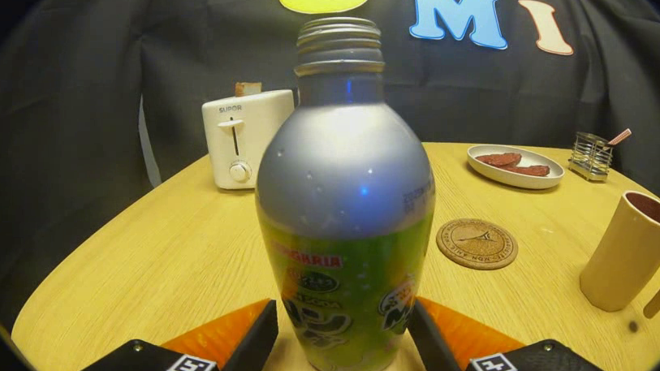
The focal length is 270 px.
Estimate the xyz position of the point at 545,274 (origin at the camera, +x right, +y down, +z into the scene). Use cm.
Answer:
(18.3, 8.4, 15.8)

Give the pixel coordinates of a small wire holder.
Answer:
(589, 156)

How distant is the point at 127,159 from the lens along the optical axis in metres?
0.583

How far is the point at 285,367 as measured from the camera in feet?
0.400

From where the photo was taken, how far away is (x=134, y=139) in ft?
1.952

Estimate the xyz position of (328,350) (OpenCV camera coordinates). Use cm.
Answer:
(-0.2, 8.4, 9.8)

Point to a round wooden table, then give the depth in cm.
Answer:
[158, 263], 22.1 cm

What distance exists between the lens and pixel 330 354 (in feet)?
0.325

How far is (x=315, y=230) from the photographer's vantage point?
0.072m

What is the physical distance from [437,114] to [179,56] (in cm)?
76.0

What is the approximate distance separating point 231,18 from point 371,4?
379 mm

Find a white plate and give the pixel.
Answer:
(515, 168)

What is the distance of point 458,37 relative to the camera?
577 mm

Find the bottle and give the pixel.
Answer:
(344, 206)

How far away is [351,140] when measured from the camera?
0.073 m

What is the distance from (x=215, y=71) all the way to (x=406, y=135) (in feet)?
2.380

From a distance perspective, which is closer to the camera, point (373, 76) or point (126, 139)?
point (373, 76)

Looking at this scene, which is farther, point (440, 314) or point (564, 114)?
point (564, 114)

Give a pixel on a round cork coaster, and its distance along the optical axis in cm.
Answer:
[476,243], 21.3 cm

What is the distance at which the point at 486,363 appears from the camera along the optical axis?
0.184 feet

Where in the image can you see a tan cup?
(631, 251)

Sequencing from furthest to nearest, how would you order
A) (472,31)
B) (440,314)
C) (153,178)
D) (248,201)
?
(153,178)
(472,31)
(248,201)
(440,314)

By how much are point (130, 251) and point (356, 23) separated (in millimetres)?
334
